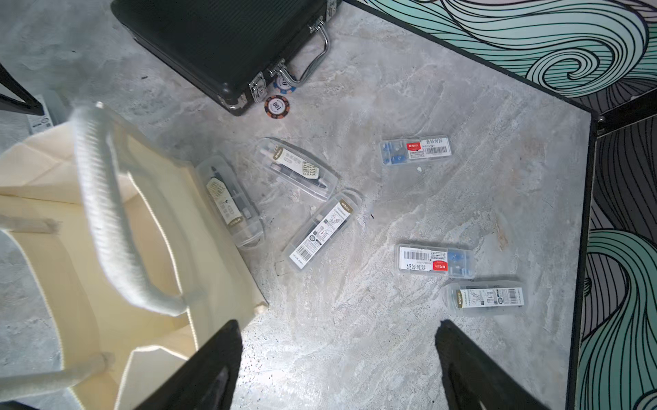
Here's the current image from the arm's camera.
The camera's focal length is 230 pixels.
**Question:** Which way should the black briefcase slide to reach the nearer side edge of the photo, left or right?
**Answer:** left

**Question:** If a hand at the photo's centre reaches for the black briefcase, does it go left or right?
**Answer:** left

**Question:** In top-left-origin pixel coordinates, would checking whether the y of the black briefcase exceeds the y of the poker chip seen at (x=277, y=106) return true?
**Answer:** no

